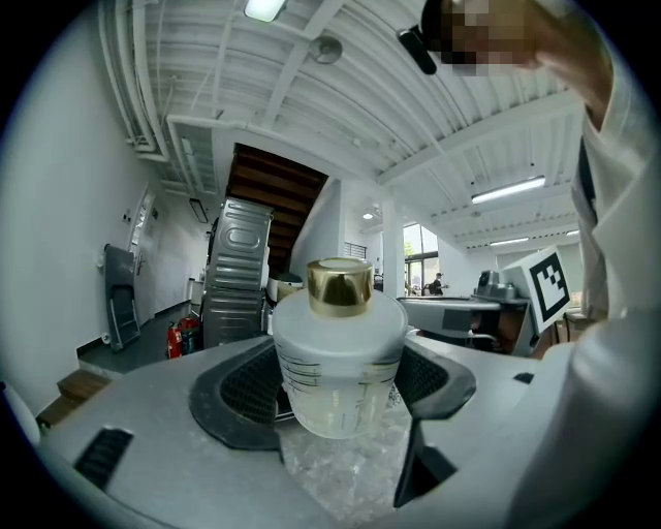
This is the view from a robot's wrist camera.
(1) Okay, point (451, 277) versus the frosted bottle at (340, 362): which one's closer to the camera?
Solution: The frosted bottle at (340, 362)
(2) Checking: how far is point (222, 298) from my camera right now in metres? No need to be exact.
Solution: About 1.2 m
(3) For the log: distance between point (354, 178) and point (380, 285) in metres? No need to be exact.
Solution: About 1.6 m
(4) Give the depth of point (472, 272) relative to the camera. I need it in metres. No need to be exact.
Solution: About 4.5 m
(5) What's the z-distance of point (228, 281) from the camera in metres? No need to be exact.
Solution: About 1.2 m
